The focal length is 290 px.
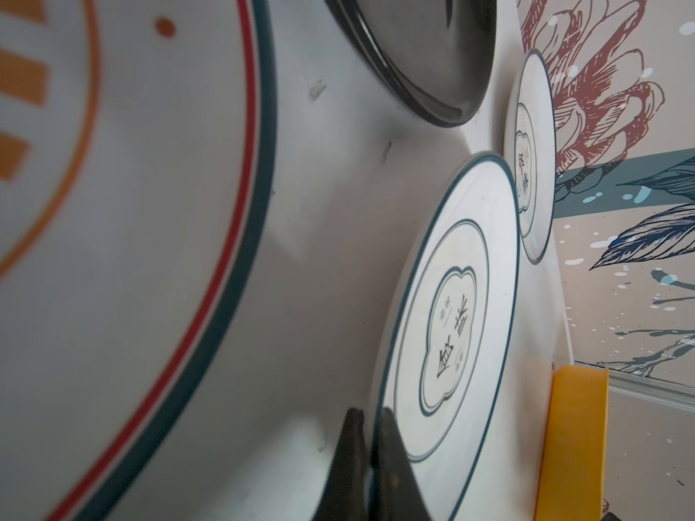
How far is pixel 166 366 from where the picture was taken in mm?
58

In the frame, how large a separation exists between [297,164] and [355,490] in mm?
81

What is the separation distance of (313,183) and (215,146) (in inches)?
1.44

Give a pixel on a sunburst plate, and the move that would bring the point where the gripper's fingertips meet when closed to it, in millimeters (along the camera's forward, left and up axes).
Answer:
[87, 180], offset (-41, 51, 62)

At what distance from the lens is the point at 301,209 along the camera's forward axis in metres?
0.094

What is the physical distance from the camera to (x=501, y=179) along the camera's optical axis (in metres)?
0.156

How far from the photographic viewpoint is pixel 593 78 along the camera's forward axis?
0.285 meters

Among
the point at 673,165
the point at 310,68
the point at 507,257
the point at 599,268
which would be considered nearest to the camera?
the point at 310,68

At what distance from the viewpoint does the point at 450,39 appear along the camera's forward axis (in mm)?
152

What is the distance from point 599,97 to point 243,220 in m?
0.406

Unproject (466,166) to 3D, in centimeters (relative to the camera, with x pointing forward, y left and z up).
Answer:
(12.2, -5.2, 3.8)

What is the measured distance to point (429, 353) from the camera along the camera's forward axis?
0.140m

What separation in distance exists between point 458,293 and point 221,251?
0.130m

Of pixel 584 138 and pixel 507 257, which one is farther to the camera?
pixel 584 138

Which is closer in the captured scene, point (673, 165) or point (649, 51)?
point (649, 51)

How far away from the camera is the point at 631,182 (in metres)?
0.349

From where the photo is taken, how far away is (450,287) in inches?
5.83

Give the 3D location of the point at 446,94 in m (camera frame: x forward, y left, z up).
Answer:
(0.139, -0.049, 0.076)
